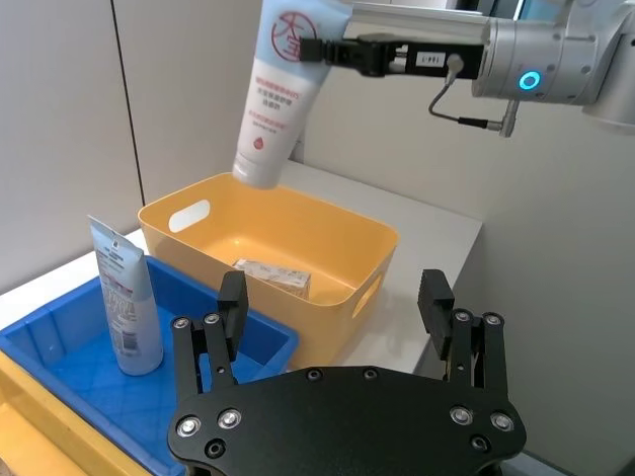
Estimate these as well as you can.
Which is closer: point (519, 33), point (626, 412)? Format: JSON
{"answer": "point (519, 33)"}
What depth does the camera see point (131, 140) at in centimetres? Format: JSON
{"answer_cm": 61.0}
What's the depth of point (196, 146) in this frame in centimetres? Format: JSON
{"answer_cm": 75.0}
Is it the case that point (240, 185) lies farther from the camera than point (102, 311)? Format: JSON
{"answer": true}
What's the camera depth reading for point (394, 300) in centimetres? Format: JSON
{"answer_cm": 61.5}
